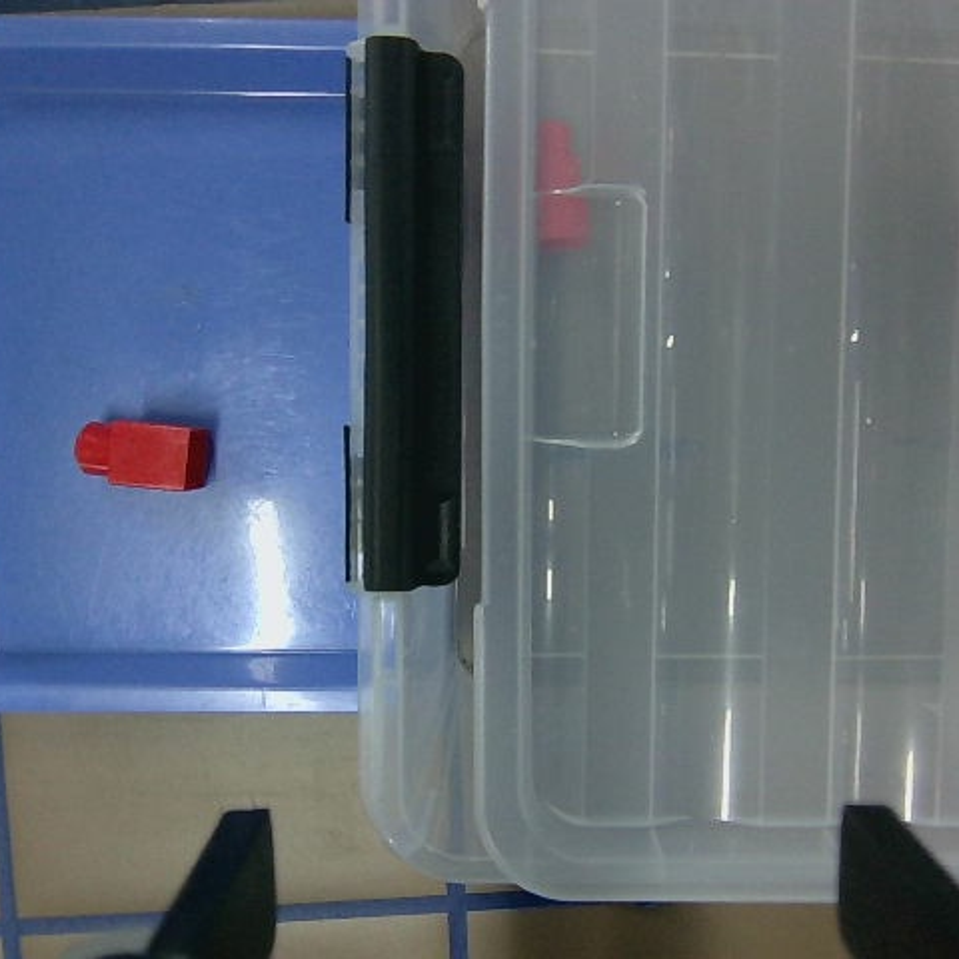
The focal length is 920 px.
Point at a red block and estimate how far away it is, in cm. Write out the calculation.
Position in the image: (142, 452)
Edges: (74, 448), (210, 461)
Span in the image = sqrt((210 - 74)^2 + (461 - 448)^2) = 137 px
Real span ≈ 6.4 cm
Distance = focal length * real span / span in the image = 920 * 6.4 / 137 = 43.0 cm
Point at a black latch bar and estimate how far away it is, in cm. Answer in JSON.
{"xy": [410, 322], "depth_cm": 30.5}
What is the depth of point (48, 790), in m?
0.49
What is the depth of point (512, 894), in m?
0.49
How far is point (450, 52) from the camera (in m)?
0.31
